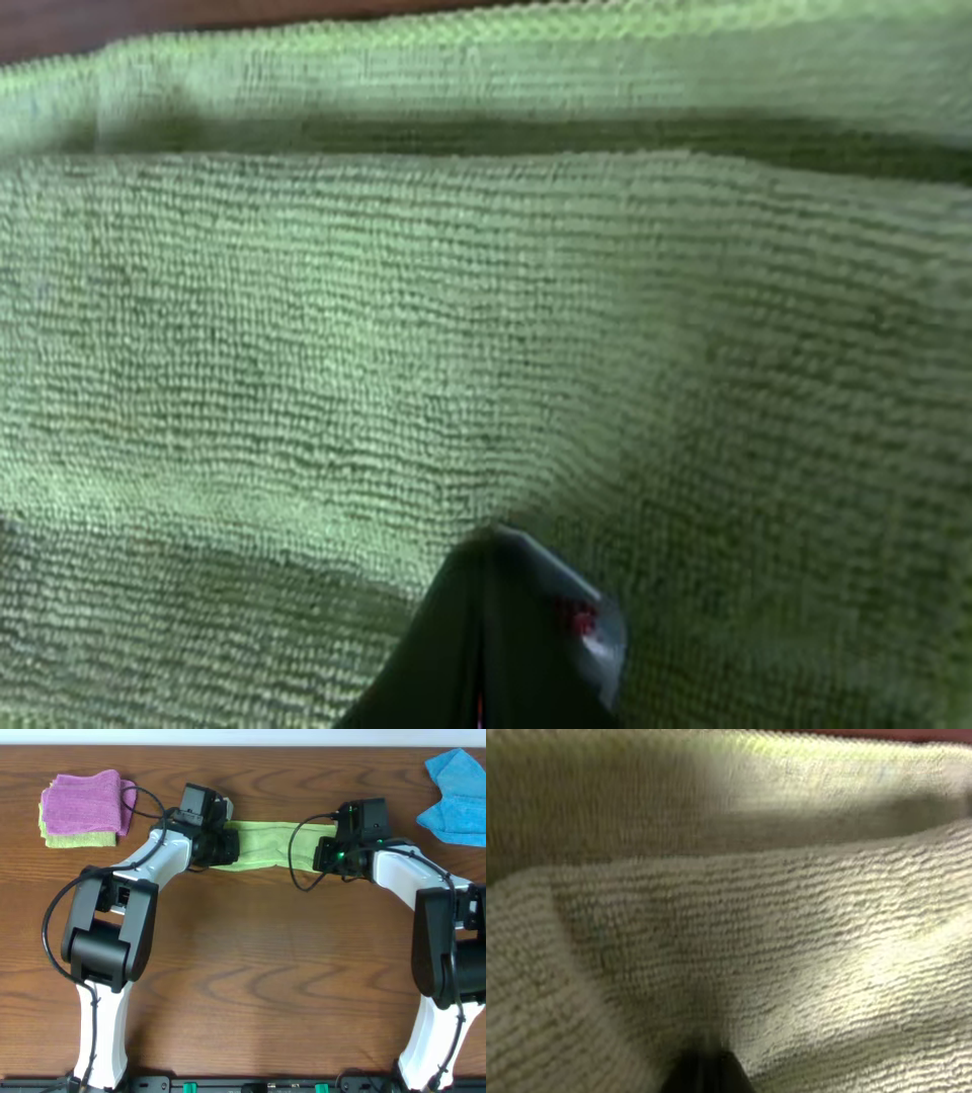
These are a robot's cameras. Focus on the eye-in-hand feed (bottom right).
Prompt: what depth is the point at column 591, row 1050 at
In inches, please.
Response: 3.1 inches.

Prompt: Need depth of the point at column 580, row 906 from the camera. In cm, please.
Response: 8.8 centimetres.

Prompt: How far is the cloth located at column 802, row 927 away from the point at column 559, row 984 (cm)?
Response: 5.9 centimetres.

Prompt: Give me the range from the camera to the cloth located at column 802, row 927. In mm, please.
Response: 103 millimetres.

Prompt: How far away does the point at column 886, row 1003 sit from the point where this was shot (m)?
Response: 0.121 metres.

